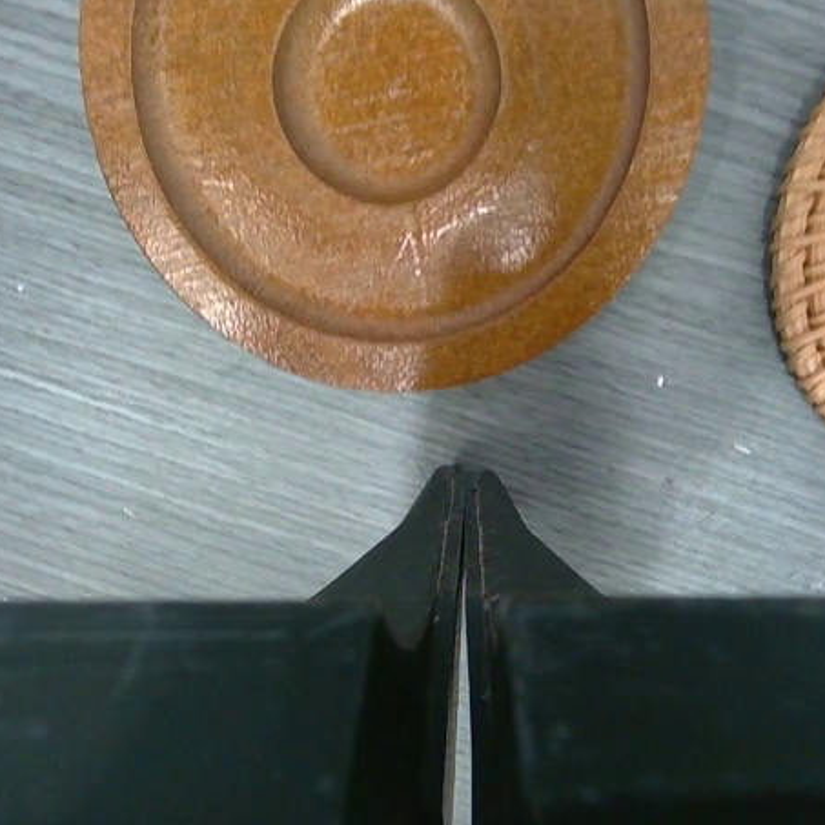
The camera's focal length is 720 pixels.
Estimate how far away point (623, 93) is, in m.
0.119
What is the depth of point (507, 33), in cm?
11.9
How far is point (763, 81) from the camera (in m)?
0.124
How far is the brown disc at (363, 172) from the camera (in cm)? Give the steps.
True size ≈ 10.5 cm
Edge pixels: (104, 172), (687, 172)
Size in pixels = 687 - 104 = 583 px
Depth = focal length · true size / size in pixels = 720 · 10.5 / 583 = 13.0 cm
